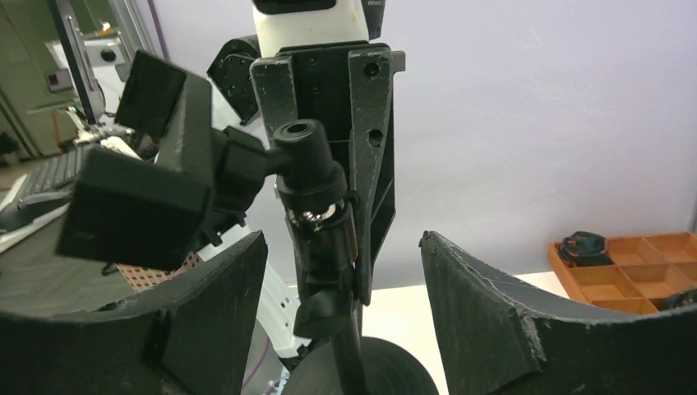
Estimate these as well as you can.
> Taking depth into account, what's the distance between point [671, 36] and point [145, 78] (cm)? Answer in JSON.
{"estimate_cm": 79}
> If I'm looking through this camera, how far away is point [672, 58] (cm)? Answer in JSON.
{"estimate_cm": 59}
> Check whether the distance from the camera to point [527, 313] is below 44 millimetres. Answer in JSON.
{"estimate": false}
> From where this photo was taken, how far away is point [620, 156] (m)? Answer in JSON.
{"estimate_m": 0.68}
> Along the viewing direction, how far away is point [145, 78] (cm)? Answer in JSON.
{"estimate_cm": 11}
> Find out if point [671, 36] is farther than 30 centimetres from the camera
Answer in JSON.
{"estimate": true}
